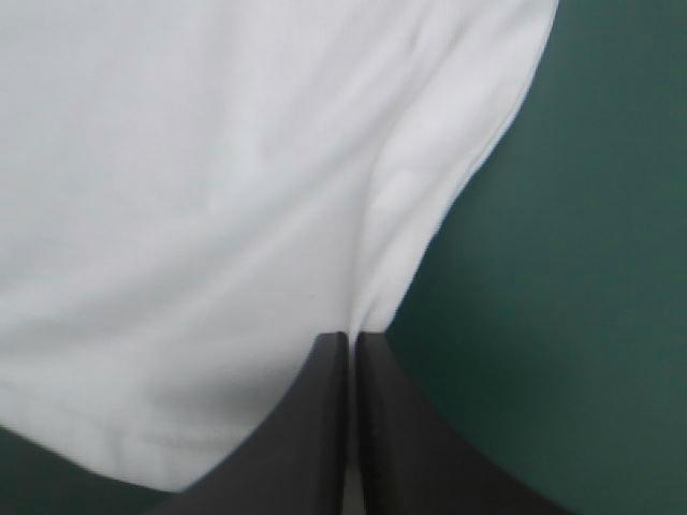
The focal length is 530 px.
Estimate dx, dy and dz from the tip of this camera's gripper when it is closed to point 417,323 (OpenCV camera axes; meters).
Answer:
(0.027, 0.002, 0.079)

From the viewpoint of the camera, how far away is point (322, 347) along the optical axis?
109 mm

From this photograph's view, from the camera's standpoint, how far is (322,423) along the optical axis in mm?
82

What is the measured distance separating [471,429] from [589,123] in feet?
0.396

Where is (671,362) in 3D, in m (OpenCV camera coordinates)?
(0.115, 0.045, 0.188)

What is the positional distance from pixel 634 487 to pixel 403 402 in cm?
15.3

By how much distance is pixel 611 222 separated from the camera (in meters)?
0.193

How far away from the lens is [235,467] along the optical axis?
0.229 ft

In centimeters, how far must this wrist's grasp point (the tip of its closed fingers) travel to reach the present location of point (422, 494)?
6.0

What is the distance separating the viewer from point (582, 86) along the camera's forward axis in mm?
197

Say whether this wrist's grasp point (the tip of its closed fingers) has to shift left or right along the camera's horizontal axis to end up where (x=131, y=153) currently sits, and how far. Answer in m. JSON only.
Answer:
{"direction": "left", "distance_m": 0.085}

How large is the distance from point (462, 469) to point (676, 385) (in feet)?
0.520

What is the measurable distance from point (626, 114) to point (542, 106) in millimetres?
29

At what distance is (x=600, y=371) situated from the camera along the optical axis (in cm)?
19.0

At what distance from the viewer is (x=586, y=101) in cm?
19.7

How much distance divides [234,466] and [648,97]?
0.192m

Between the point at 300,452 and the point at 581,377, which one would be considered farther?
the point at 581,377

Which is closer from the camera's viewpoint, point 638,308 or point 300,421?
point 300,421

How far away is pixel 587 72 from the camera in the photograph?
0.197 metres

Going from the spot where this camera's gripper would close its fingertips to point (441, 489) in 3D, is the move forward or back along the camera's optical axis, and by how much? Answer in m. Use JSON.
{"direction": "back", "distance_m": 0.059}

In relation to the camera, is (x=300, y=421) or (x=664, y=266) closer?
(x=300, y=421)

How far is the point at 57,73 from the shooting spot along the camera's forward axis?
0.214m

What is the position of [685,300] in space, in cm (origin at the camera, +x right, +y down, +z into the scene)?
(12.0, 2.4, 18.7)

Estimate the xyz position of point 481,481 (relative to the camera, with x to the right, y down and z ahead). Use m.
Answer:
(0.017, 0.031, 0.066)
